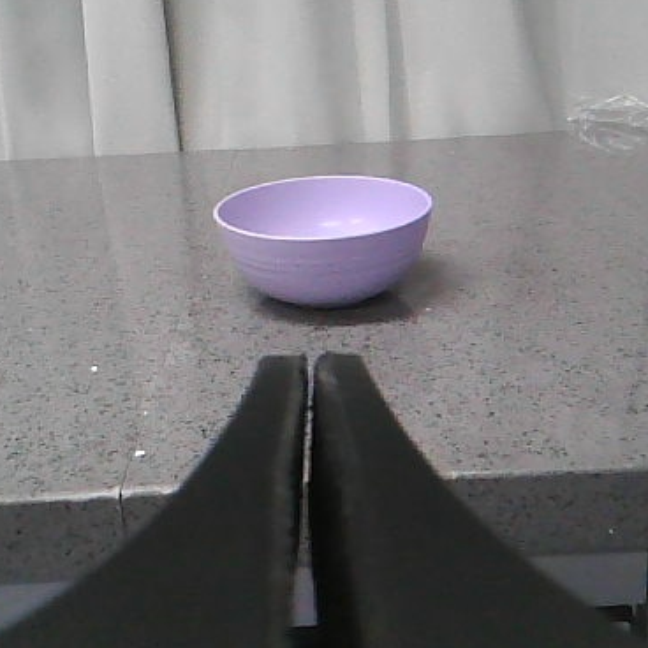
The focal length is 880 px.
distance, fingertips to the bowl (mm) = 351
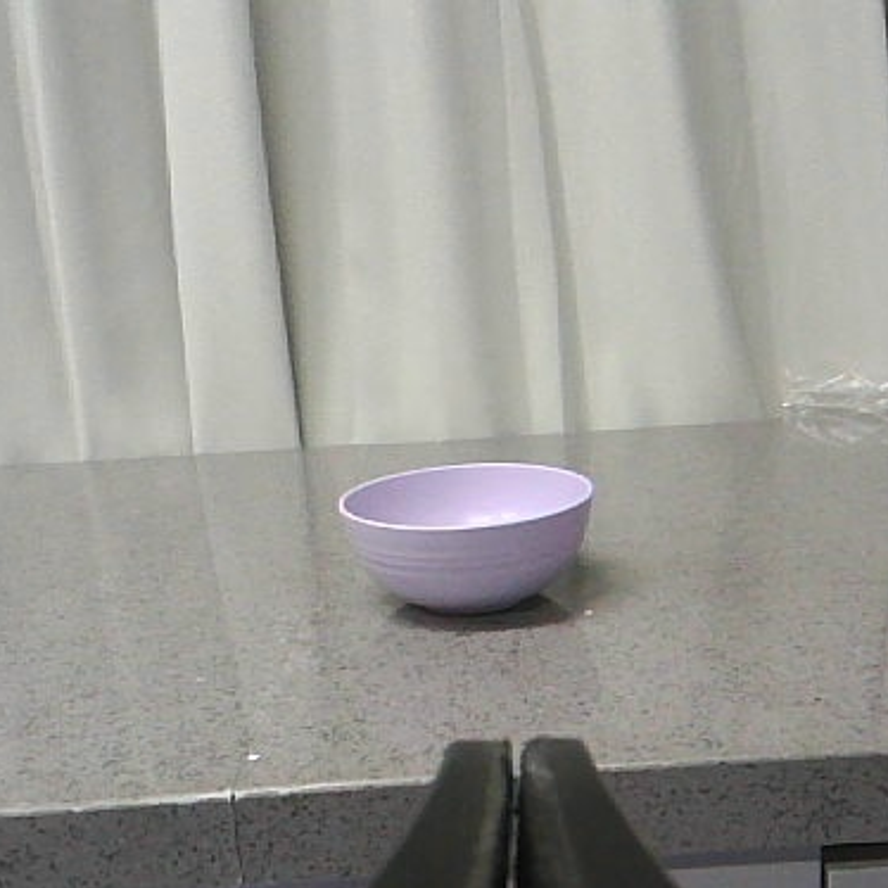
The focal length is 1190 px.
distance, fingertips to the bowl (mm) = 436
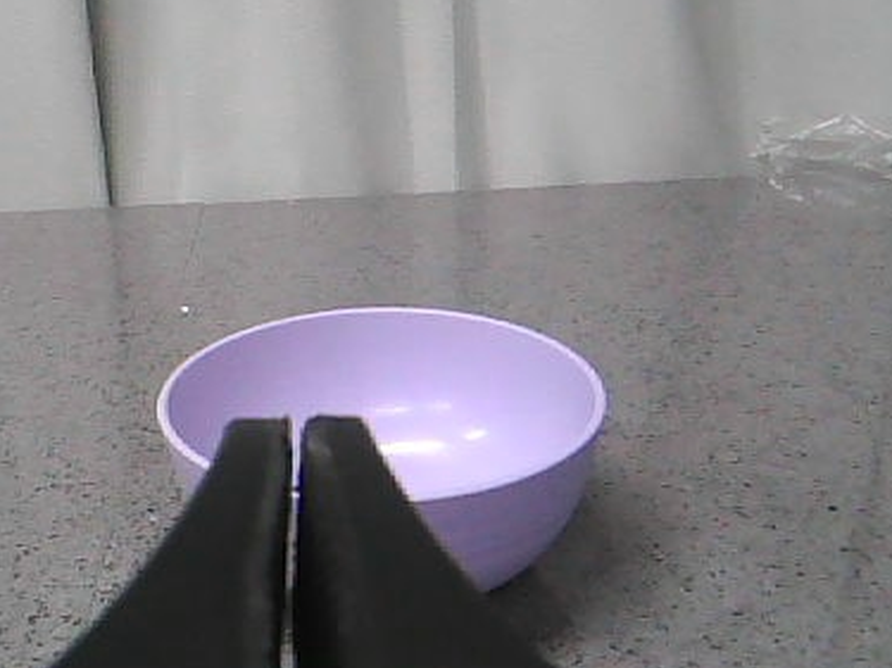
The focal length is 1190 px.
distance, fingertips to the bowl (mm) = 286
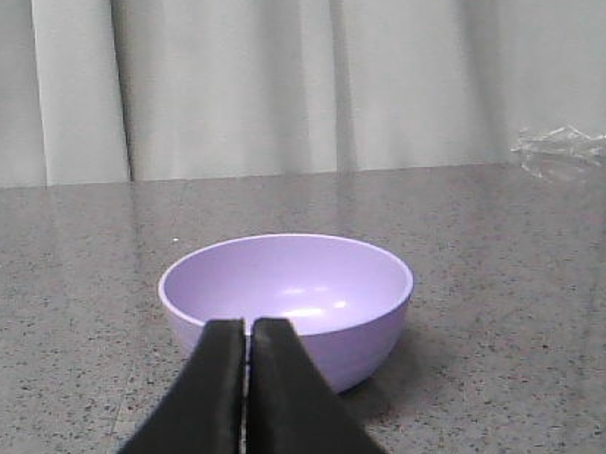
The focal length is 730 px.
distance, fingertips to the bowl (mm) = 312
